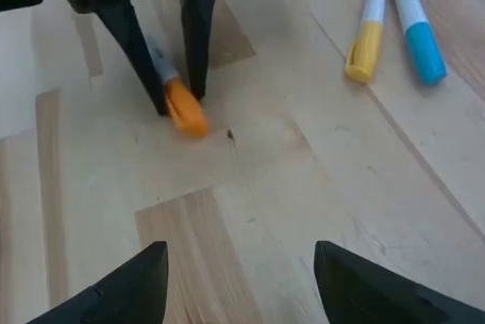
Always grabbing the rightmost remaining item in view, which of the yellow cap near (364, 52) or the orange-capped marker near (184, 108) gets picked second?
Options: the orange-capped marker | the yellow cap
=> the orange-capped marker
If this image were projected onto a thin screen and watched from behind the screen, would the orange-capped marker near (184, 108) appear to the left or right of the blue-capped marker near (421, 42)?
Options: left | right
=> right
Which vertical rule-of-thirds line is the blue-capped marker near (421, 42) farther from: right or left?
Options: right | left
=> left
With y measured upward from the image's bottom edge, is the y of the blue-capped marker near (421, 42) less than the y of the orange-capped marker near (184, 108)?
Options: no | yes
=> no
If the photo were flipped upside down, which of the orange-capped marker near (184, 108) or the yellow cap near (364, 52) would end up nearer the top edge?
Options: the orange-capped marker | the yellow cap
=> the orange-capped marker
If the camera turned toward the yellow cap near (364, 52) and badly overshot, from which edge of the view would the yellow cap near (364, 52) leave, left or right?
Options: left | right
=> left
